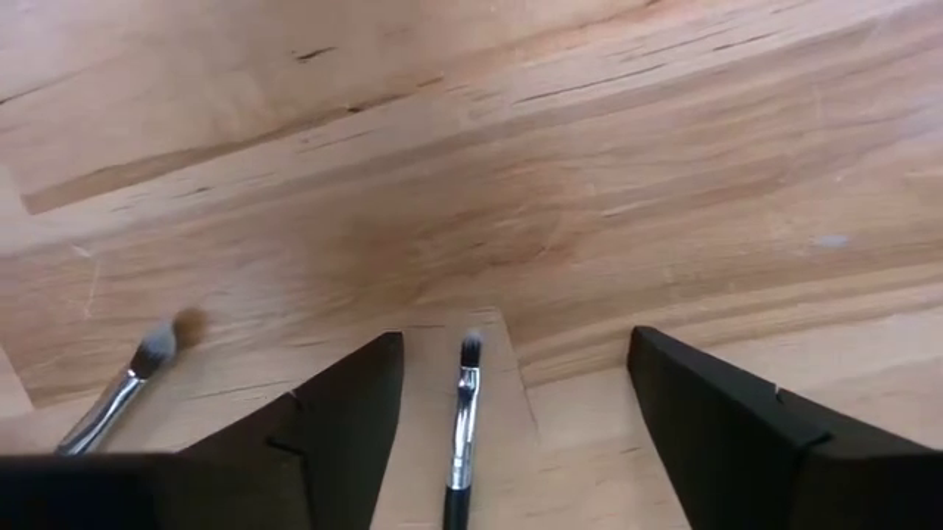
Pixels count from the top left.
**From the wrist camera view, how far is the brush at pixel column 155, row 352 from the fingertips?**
8.0 centimeters.

